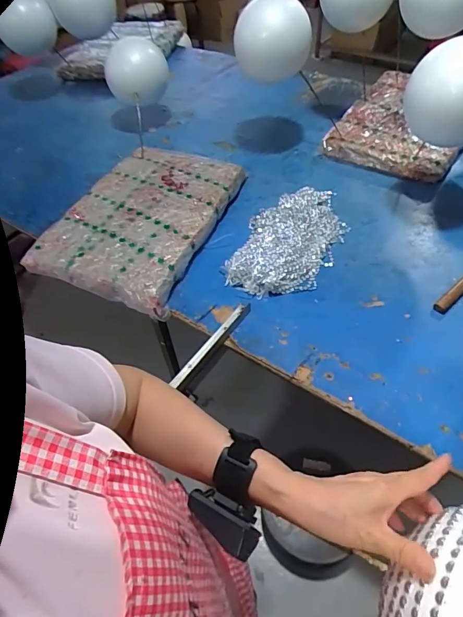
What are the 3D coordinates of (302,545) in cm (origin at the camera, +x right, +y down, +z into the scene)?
(19.2, 64.0, 107.5)

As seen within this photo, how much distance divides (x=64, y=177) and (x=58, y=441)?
1.298m

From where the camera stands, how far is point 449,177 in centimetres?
113.0

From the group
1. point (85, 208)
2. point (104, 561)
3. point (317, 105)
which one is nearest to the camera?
point (104, 561)

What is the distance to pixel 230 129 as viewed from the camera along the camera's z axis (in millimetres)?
1478

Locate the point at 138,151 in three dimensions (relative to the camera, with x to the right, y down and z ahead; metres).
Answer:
(-0.299, -0.506, 1.289)

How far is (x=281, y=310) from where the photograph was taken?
2.804ft

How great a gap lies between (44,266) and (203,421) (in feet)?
2.417

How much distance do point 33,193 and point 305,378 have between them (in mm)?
1091

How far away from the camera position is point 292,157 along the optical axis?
129.8cm

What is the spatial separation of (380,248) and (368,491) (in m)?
0.753

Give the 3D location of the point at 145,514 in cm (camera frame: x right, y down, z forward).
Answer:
(-5.6, 13.4, 26.0)

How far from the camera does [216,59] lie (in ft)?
6.573

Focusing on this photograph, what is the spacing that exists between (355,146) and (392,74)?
0.519 meters

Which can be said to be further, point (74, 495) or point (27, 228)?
point (27, 228)

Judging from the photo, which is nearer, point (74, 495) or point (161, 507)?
point (74, 495)

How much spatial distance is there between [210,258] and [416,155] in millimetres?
669

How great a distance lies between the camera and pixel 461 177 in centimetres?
115.7

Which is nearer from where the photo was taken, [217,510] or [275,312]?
[217,510]

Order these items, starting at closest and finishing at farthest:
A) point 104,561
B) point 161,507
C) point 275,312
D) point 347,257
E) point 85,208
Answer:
1. point 104,561
2. point 161,507
3. point 275,312
4. point 347,257
5. point 85,208

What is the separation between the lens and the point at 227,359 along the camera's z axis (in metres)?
1.528

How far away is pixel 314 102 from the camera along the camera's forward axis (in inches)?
58.27

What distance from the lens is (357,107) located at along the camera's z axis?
4.374 feet
